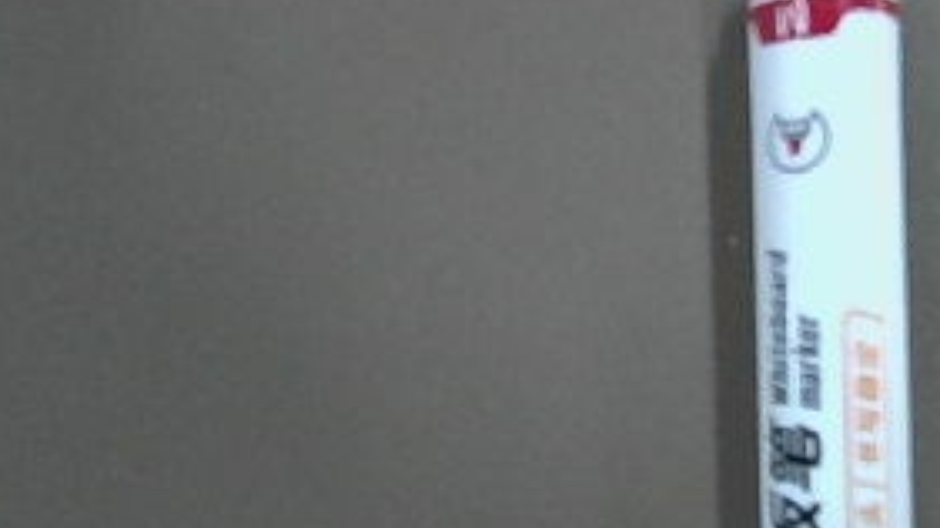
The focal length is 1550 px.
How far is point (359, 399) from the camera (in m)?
0.164
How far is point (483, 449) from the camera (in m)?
0.164
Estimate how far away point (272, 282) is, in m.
0.165
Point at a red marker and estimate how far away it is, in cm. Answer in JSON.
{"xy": [824, 41], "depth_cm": 15.4}
